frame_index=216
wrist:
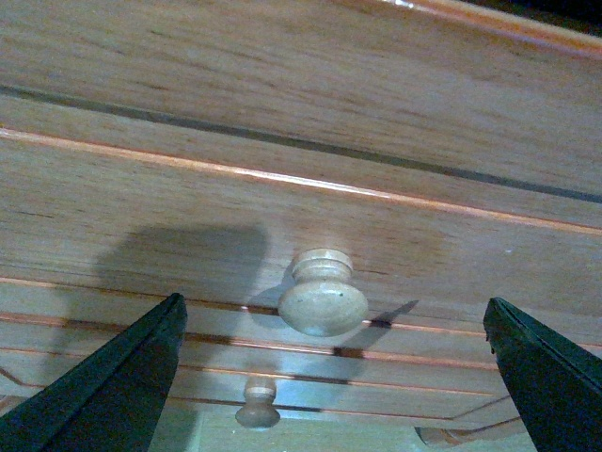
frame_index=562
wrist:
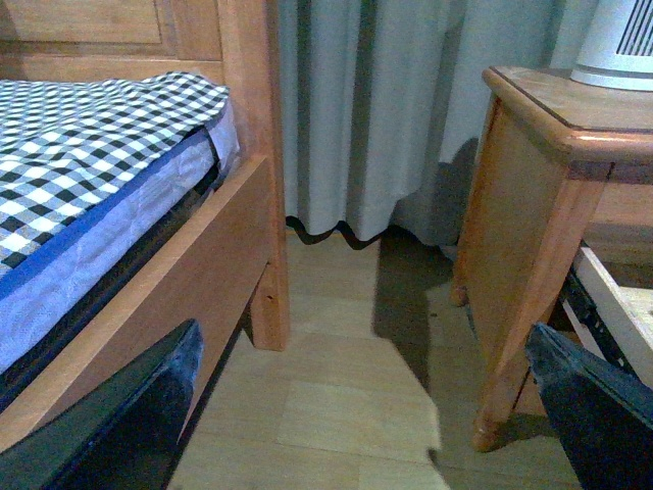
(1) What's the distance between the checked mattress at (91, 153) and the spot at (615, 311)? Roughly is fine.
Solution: Around 435 millimetres.
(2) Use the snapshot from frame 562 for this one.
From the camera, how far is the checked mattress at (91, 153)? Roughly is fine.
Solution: 296 millimetres or so.
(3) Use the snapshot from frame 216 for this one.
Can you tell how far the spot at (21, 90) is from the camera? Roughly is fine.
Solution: 65 millimetres, roughly.
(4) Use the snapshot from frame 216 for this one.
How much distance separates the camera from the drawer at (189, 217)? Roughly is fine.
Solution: Looks like 89 millimetres.
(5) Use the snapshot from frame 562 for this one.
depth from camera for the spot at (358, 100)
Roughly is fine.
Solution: Depth: 910 millimetres.
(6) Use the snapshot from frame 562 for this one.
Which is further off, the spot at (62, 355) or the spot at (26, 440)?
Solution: The farther one is the spot at (62, 355).
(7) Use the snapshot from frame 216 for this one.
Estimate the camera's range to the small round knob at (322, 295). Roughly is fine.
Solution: Roughly 90 millimetres.
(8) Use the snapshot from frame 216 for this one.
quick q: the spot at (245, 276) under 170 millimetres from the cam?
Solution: Yes.
